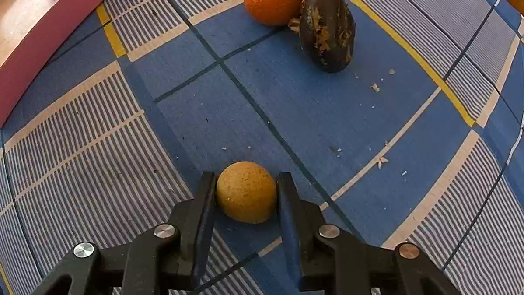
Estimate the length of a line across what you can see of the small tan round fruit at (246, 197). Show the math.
True size ≈ 2.6 cm
Endpoints: (246, 161), (246, 222)
Size in the image = 222 - 161 = 61 px
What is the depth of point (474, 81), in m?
0.141
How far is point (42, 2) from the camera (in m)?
0.184
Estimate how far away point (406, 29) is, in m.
0.163
